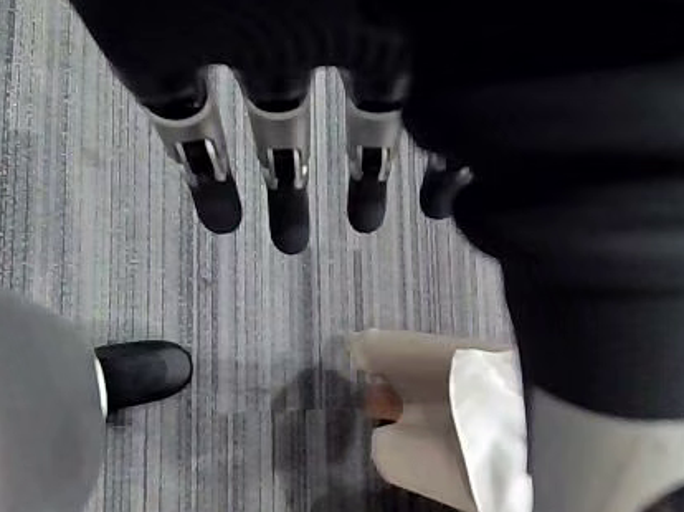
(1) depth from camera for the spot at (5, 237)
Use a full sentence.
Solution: Seen from the camera, the spot at (5, 237) lies at a depth of 0.51 m.
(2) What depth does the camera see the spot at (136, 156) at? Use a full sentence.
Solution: In this image, the depth of the spot at (136, 156) is roughly 0.57 m.
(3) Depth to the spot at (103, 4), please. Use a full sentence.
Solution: The estimated depth of the spot at (103, 4) from the camera is 0.08 m.
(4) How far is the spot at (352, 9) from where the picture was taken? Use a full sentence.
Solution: The spot at (352, 9) has a depth from the camera of 0.07 m.
